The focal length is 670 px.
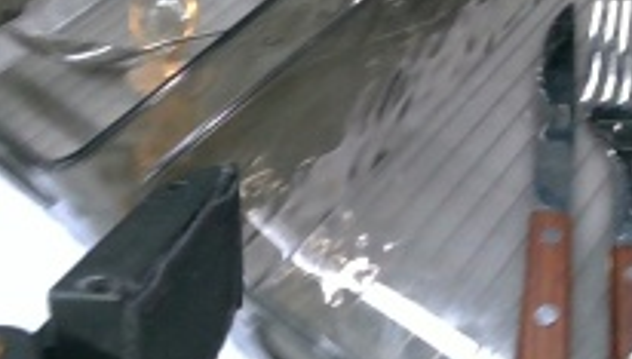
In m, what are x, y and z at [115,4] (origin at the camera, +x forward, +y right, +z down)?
(0.328, -0.094, -0.083)

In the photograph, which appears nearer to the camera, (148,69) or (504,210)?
(504,210)

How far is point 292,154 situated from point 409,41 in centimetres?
5.7

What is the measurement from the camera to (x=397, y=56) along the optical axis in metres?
0.222

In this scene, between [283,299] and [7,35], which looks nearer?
[283,299]

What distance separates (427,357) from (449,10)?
0.119 m

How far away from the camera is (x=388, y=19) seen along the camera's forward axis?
20.9 centimetres

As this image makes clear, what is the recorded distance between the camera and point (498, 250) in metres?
0.216

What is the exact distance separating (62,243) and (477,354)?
0.490ft

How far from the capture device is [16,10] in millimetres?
331

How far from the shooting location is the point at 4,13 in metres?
0.327

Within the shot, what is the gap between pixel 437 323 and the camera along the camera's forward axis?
206 mm

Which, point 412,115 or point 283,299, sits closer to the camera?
point 283,299

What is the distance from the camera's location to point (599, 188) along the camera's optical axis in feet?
0.729

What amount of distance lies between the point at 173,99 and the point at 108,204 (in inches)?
1.24

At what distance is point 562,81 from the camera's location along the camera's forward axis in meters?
0.249

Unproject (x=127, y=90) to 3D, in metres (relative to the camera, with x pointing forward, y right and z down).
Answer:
(0.292, -0.078, -0.038)

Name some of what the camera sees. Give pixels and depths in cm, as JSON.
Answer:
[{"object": "fork", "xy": [624, 250], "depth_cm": 20.3}, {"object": "knife", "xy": [550, 250], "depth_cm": 20.6}, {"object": "spoon", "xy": [154, 10], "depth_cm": 31.9}]
